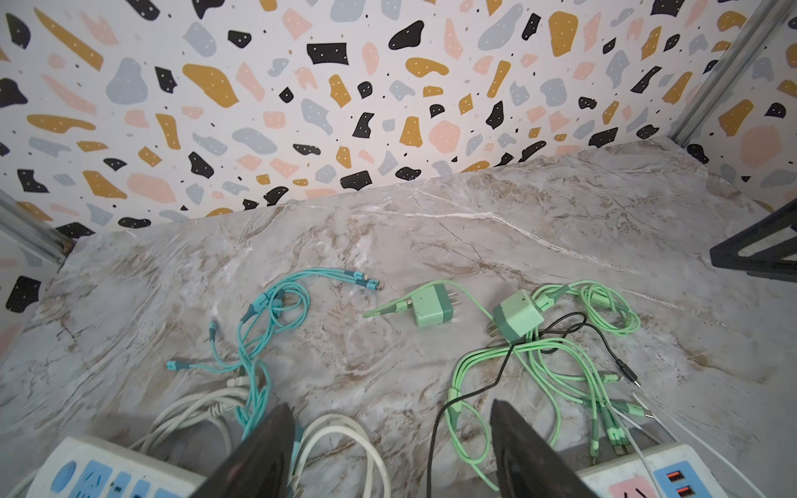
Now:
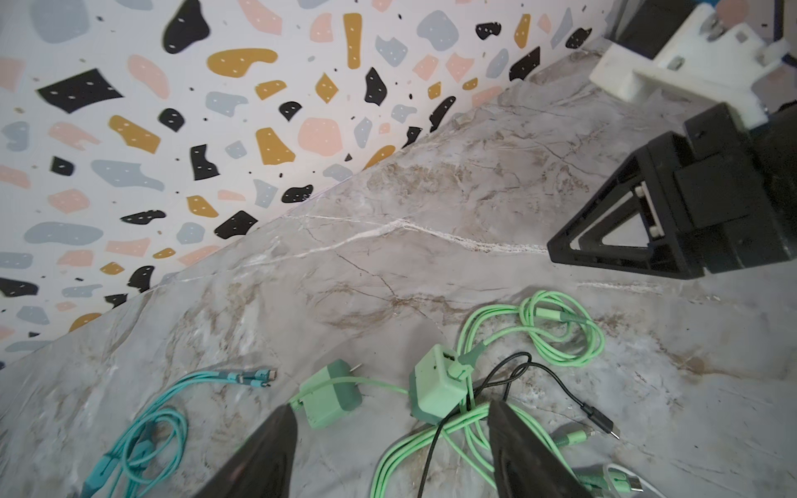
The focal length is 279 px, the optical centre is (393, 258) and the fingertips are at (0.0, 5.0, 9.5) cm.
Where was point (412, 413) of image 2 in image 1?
[489, 334]
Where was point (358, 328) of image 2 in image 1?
[451, 274]
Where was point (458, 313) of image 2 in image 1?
[530, 284]
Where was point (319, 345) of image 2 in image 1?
[418, 276]
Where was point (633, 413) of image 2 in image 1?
[651, 377]
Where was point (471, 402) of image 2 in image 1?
[536, 337]
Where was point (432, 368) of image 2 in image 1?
[521, 300]
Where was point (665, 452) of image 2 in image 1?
[671, 404]
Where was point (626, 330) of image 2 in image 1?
[654, 327]
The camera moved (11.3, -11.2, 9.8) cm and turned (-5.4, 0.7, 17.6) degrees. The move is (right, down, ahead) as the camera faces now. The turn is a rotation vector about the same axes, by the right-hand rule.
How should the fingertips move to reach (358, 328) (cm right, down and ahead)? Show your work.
Match in image 1: (451, 274)
Lens distortion: small
With the camera's turn undone = (451, 274) rotated by (5.4, -0.7, -17.6) degrees = (446, 230)
Shift in y = 230 − 328 = -98 px
Pixels from centre = 230 − 258 = -28 px
Depth = (focal length × move down − pixels from centre × move ahead) ÷ shift = (279 × (-11.2) − (-28) × 9.8) ÷ (-98) = (-3124.8 − (-274.4)) ÷ (-98) = -2850.4 ÷ (-98) = 29.1 cm
Right of the camera ≈ -3.7 cm
Down from the camera ≈ 6.9 cm
From the fingertips = (right, down, depth) − fingertips = (-3.7, 6.9, 29.1) − (0.0, 5.0, 9.5) = (-3.7, 1.9, 19.6) cm
Between the fingers? no
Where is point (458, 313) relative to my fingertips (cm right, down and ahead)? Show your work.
Match in image 1: (530, 284)
Lens distortion: small
With the camera's turn undone = (530, 284) rotated by (5.4, -0.7, -17.6) degrees = (524, 216)
Shift in y = 216 − 313 = -97 px
Pixels from centre = 216 − 258 = -42 px
Depth = (focal length × move down − pixels from centre × move ahead) ÷ shift = (279 × (-11.2) − (-42) × 9.8) ÷ (-97) = (-3124.8 − (-411.6)) ÷ (-97) = -2713.2 ÷ (-97) = 28.0 cm
Right of the camera ≈ 6.5 cm
Down from the camera ≈ 5.1 cm
From the fingertips = (right, down, depth) − fingertips = (6.5, 5.1, 28.0) − (0.0, 5.0, 9.5) = (6.5, 0.1, 18.5) cm
Between the fingers? no
